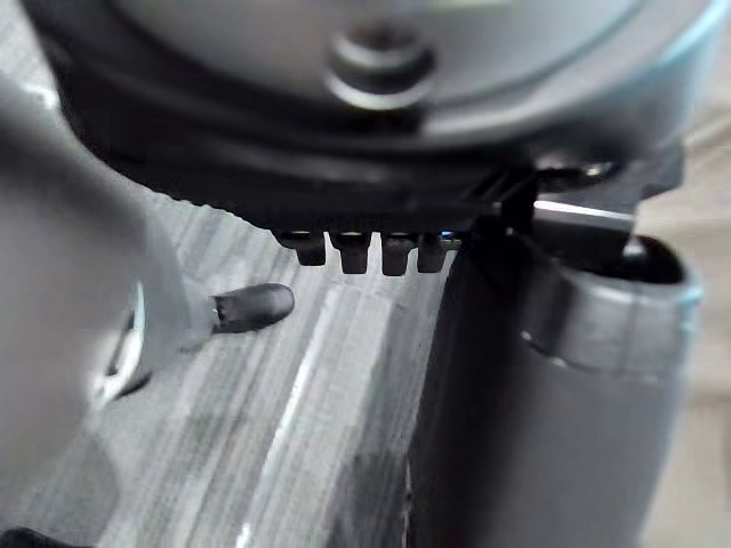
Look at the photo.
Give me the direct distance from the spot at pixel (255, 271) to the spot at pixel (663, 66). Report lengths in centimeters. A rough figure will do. 58 cm
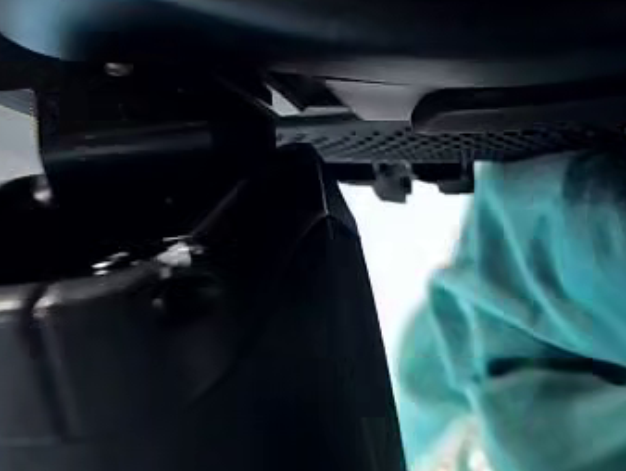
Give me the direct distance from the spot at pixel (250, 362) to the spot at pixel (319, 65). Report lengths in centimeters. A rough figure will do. 3 cm
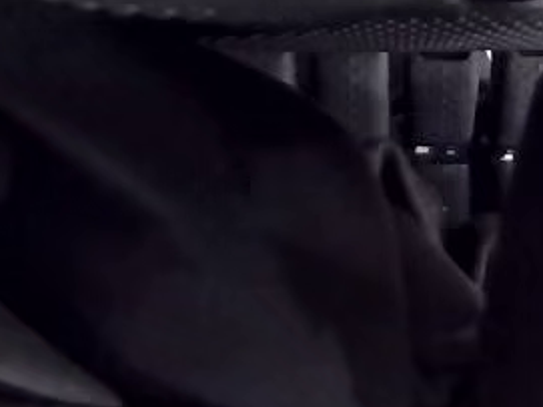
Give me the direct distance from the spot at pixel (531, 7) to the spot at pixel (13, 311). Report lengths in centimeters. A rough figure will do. 7 cm
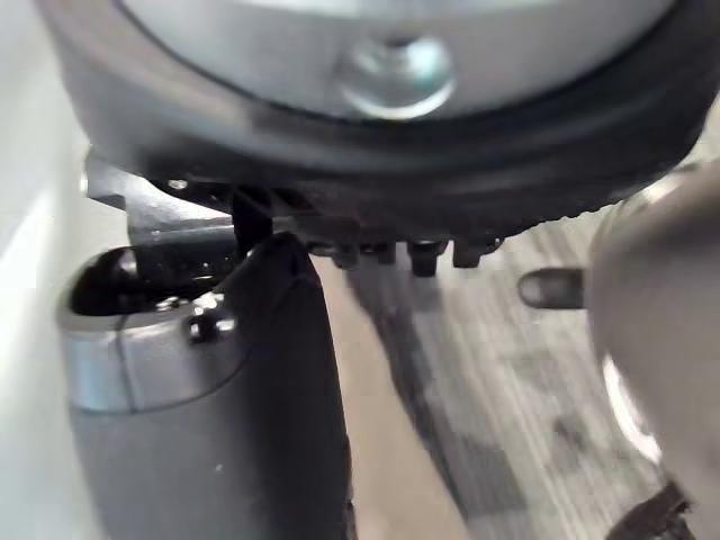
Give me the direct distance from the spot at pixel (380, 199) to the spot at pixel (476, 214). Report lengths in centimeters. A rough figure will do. 2 cm
